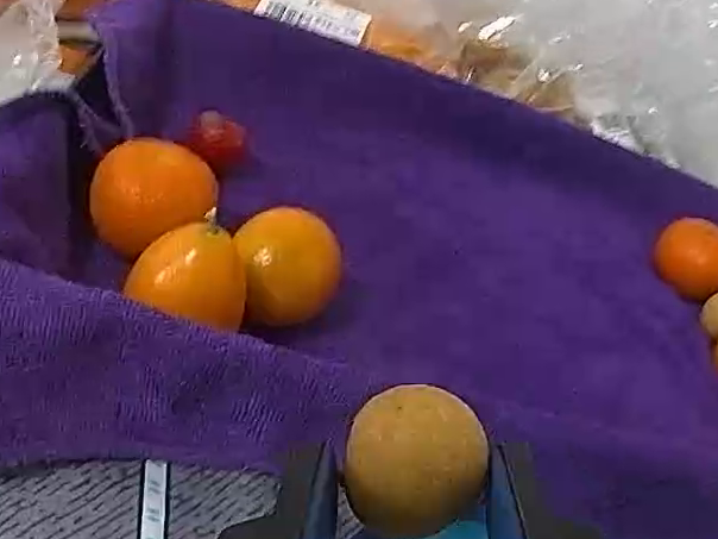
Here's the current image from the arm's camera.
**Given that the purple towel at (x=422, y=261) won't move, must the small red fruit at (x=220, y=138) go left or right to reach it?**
right

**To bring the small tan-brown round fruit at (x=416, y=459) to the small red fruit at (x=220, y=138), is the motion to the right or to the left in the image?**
left

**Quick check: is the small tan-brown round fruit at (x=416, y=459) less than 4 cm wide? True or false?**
true

